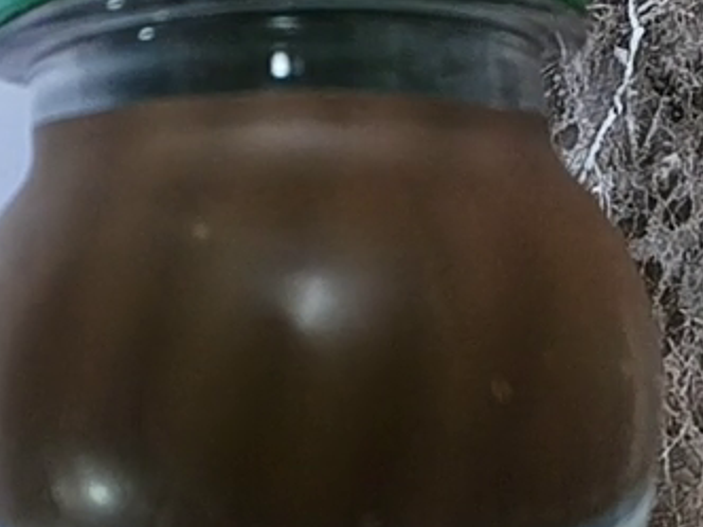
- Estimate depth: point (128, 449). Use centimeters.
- ~4.3 centimeters
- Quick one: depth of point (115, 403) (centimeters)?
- ~4.4 centimeters
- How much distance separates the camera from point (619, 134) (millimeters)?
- ~385 millimeters
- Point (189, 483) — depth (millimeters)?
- ~43 millimeters
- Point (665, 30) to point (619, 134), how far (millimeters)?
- ~69 millimeters
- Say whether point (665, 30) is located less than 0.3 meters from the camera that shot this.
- no
